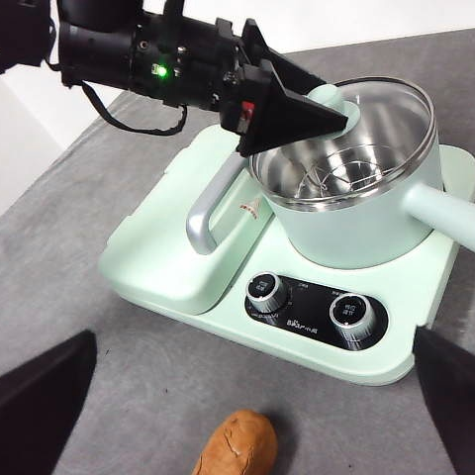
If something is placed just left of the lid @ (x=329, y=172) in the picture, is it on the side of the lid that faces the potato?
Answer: yes
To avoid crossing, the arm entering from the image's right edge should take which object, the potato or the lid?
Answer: the lid
